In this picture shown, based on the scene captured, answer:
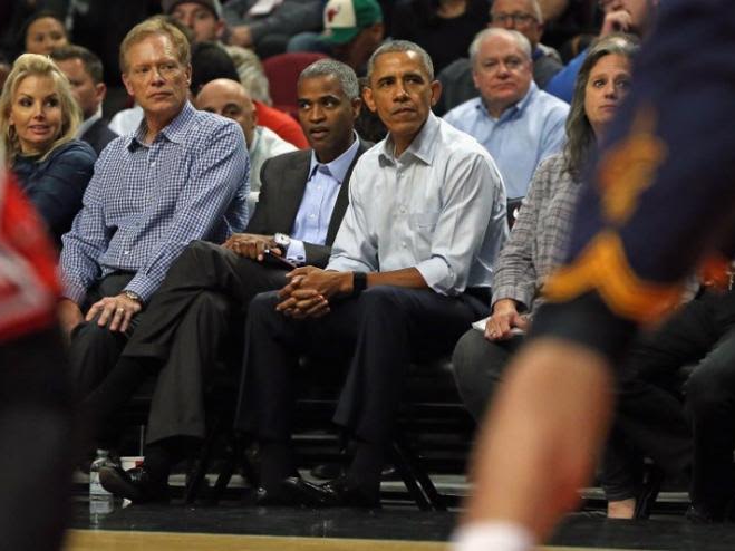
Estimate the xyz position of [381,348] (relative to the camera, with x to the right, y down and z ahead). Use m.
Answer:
(0.05, 0.25, 10.82)

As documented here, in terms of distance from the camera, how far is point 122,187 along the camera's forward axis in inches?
501

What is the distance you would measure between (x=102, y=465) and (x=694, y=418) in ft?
7.86

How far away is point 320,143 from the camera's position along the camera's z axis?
13.1 m

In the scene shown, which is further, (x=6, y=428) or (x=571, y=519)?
(x=571, y=519)

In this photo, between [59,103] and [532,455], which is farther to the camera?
[59,103]

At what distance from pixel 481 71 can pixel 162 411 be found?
13.7ft

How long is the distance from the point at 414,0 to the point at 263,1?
2.36 m

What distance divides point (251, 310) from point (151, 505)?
32.4 inches

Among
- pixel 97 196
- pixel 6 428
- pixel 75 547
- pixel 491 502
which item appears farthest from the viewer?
pixel 97 196

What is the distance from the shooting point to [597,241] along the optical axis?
3462 mm

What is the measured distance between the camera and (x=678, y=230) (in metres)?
3.36

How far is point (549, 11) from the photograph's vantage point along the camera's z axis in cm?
1862

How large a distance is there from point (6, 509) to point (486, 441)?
0.73 metres

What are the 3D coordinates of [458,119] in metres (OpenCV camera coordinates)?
(0.43, -0.73, 14.95)

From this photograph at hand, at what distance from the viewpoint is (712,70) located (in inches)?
134

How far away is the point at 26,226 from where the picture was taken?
386 cm

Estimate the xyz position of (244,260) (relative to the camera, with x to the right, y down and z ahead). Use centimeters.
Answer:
(-46, -6, 1178)

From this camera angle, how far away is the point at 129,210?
41.5 ft

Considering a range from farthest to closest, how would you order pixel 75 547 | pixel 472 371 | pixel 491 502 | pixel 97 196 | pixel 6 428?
pixel 97 196 → pixel 472 371 → pixel 75 547 → pixel 6 428 → pixel 491 502

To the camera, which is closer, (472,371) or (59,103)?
(472,371)

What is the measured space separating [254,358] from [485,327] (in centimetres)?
90

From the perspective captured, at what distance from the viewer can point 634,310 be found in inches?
133
